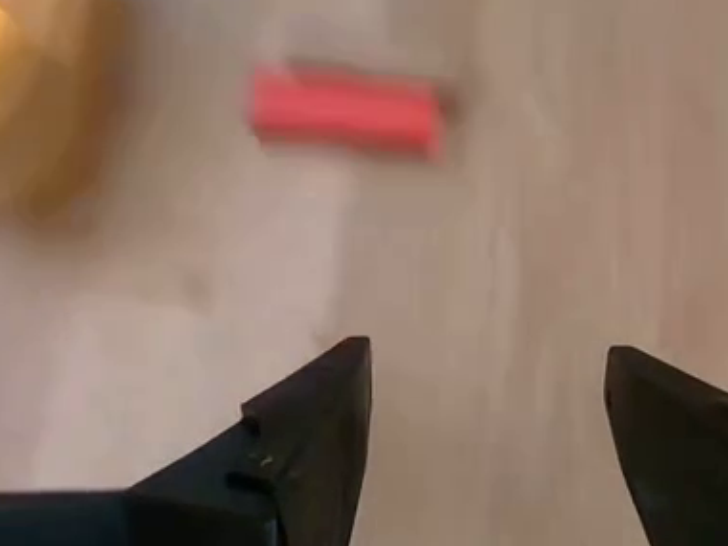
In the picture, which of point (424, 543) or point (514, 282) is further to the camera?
point (514, 282)

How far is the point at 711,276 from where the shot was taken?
0.257 metres

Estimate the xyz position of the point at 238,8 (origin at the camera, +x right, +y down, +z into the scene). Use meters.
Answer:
(-0.053, -0.114, 0.275)

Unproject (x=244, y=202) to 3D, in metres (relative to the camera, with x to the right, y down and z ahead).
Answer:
(-0.047, -0.028, 0.257)

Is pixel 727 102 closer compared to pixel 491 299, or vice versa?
pixel 491 299

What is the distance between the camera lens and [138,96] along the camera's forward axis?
10.44 inches

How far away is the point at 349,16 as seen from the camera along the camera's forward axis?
0.277 meters

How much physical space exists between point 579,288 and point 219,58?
0.180 meters

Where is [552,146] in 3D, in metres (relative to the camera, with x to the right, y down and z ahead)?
(0.084, -0.056, 0.267)

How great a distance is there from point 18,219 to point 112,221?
34 mm

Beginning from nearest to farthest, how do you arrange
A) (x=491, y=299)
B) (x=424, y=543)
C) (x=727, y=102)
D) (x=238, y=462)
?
(x=238, y=462)
(x=424, y=543)
(x=491, y=299)
(x=727, y=102)

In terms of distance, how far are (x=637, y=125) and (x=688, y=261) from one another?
67 millimetres

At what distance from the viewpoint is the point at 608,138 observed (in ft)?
0.883

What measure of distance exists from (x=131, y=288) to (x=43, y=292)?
0.102ft

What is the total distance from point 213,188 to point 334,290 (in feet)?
0.208

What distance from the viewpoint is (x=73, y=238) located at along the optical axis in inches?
9.93

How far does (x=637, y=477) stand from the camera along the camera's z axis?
3.57 inches

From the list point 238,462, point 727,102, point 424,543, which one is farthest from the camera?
point 727,102

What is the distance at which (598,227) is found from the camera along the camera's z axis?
26.0cm

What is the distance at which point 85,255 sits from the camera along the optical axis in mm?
251

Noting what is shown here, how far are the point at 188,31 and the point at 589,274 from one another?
19.8 centimetres

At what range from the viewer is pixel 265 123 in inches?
10.07

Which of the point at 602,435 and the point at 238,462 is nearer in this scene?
the point at 238,462
